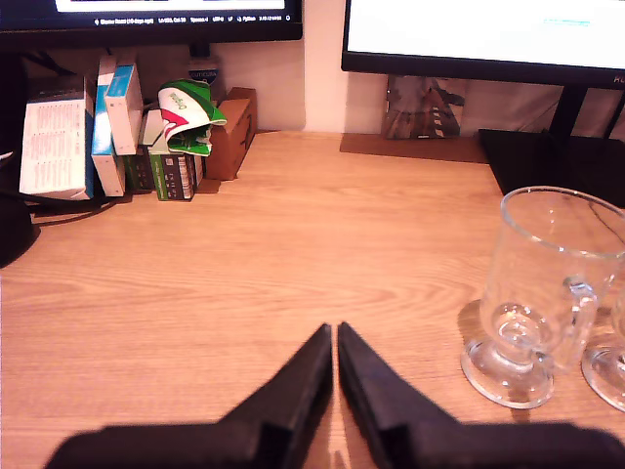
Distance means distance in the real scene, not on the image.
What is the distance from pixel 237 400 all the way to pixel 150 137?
26.7 cm

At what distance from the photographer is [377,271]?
0.351 metres

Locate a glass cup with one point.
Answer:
(536, 294)

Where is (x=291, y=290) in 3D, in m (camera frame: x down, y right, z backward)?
(0.035, -0.024, -0.325)

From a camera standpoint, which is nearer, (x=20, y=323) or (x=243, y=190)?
(x=20, y=323)

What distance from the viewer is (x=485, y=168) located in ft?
1.718

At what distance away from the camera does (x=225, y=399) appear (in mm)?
247

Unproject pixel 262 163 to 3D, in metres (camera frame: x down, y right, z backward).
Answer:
(-0.092, -0.071, -0.508)

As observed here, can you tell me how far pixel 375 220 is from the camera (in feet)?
1.364

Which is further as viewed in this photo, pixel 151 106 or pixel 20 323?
pixel 151 106

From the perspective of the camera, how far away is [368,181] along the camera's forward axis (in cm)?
48.4

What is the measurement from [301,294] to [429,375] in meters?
0.106

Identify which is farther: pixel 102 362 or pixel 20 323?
pixel 20 323

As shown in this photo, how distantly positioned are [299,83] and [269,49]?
2.12 inches

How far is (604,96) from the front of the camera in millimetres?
578

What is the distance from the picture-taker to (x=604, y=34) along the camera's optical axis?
0.411 meters

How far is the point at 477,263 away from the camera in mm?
364

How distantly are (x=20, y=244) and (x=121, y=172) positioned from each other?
98 millimetres
